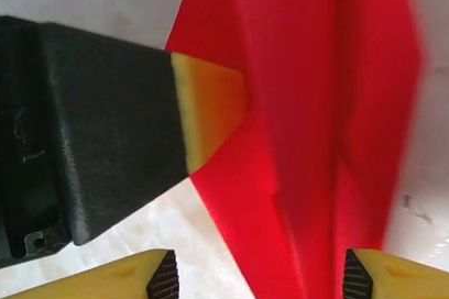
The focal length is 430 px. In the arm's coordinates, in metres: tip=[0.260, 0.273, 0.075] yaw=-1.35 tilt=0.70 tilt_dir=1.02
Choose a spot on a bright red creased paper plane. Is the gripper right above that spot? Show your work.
Bright red creased paper plane: pixel (296, 0)
Spot straight below the gripper: (353, 213)
Gap right in the picture ≈ -0.018 m
Gap up in the picture ≈ 0.073 m
Picture right, in the arm's axes = (cos(yaw), sin(yaw)) = (cos(-1.35), sin(-1.35)) = (0.219, -0.976)
Picture up, in the arm's axes = (-sin(yaw), cos(yaw)) = (0.976, 0.219)
Move = gap right × picture right + gap up × picture up = -0.018 × (0.219, -0.976) + 0.073 × (0.976, 0.219) = (0.067, 0.034) m
Goal = tip + move = (0.260, 0.273) + (0.067, 0.034) = (0.327, 0.307) m
Length of the move = √(0.067² + 0.034²) = 0.075 m
Lined up (within 0.02 m)? 0.075 ≥ 0.02, so no
